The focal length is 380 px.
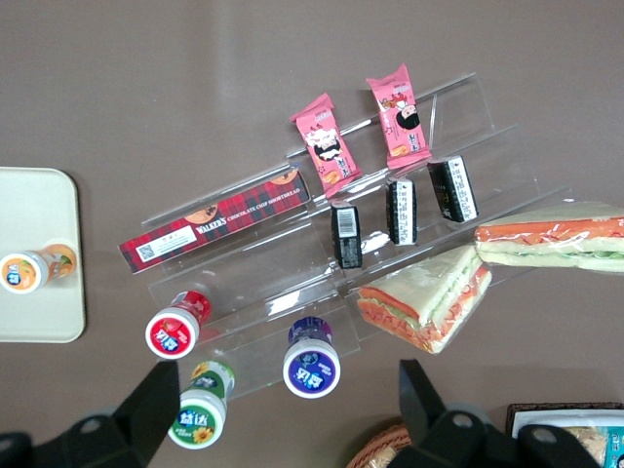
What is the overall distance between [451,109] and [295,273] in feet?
1.10

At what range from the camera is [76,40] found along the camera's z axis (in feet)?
1.70

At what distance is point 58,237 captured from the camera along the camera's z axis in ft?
1.83

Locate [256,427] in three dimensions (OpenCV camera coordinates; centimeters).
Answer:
(-9.8, 32.0, 61.9)

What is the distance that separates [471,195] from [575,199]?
0.880ft

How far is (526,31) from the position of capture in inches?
21.03

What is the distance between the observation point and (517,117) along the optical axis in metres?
0.55

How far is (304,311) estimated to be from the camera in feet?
1.93

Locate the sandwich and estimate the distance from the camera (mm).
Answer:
(556, 242), 367 mm

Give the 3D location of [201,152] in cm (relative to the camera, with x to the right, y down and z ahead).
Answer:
(-16.7, -12.0, 54.6)

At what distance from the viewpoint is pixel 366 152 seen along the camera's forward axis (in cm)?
55.1

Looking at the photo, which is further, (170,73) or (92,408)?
(92,408)

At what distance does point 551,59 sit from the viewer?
21.30 inches

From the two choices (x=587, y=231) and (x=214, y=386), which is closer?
(x=587, y=231)

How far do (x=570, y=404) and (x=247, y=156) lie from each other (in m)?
0.67

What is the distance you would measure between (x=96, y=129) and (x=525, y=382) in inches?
30.72

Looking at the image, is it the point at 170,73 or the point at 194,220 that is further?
the point at 170,73

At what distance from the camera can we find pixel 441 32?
1.743 ft
